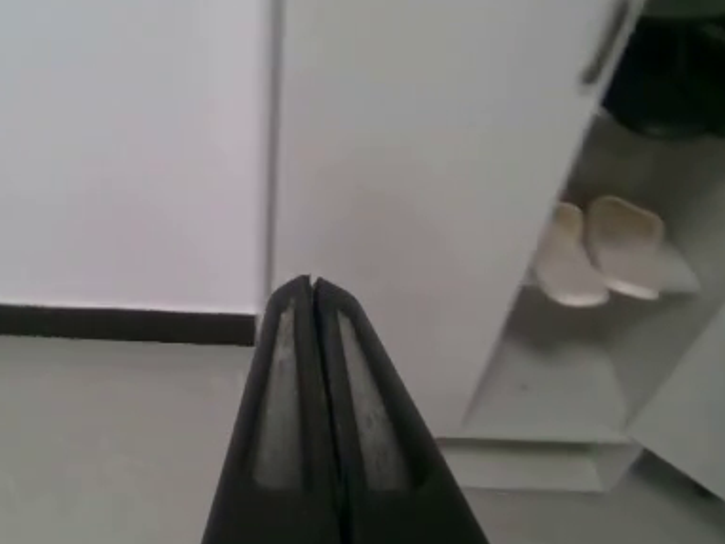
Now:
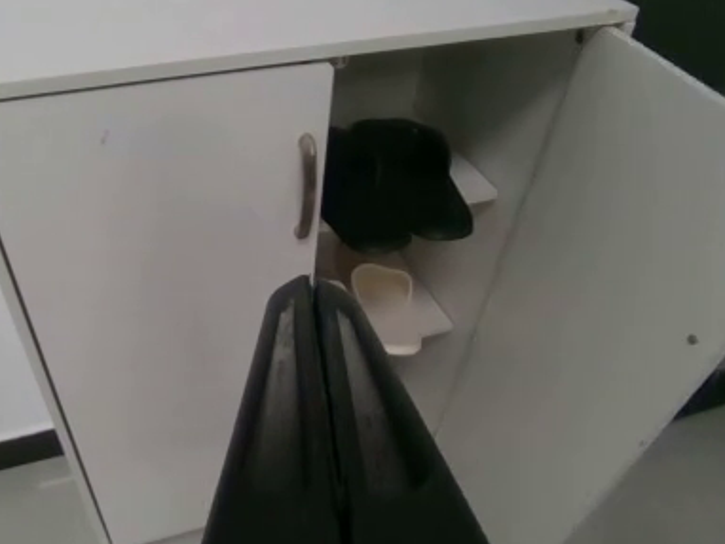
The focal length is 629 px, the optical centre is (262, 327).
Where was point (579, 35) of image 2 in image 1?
out of view
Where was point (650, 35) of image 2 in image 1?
out of view
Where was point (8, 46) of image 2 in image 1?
out of view
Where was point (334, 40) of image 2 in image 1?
out of view
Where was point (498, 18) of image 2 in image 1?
out of view
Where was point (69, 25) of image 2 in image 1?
out of view
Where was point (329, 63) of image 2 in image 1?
out of view
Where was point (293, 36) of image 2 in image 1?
out of view
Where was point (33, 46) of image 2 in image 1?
out of view
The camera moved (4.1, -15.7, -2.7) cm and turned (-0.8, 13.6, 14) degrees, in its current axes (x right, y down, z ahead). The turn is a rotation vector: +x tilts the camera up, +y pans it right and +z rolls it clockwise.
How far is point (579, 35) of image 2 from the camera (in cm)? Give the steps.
Match in image 1: out of view, so can't triangulate
Depth: about 50.5 cm
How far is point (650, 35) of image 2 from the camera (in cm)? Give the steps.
Match in image 1: out of view, so can't triangulate
Depth: about 63.2 cm
